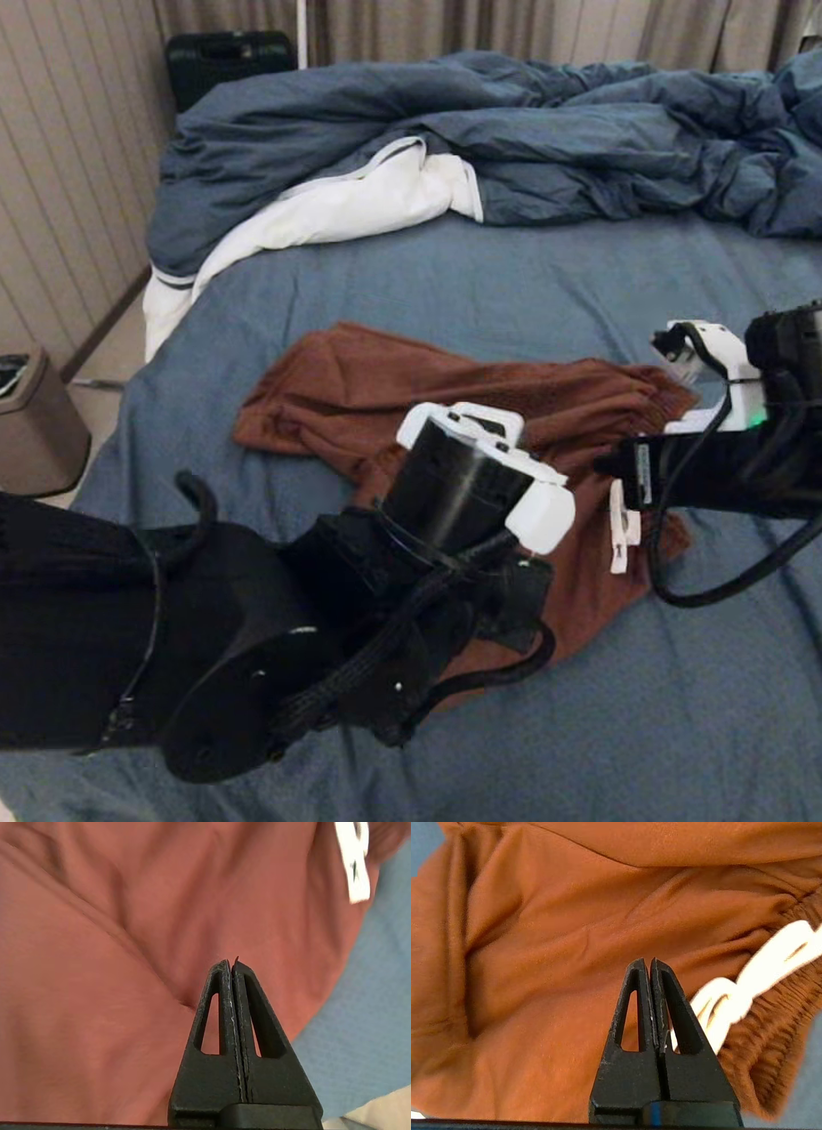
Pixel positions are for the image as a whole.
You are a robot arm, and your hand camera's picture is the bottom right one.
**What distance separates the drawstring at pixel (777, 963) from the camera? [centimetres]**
That's 17.4cm.

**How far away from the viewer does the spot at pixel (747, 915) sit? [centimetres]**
18.7cm.

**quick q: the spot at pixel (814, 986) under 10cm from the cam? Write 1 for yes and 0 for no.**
0

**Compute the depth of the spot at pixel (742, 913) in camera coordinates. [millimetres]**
187mm.

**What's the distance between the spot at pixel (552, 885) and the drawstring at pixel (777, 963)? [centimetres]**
17.4cm

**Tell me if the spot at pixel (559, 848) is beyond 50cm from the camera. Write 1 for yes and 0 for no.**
0

